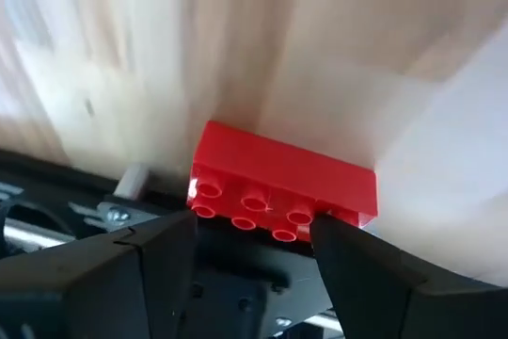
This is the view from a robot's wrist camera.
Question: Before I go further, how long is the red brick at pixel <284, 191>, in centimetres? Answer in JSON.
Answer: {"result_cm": 6.0}

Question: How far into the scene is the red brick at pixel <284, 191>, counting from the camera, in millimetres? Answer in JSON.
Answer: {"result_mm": 96}

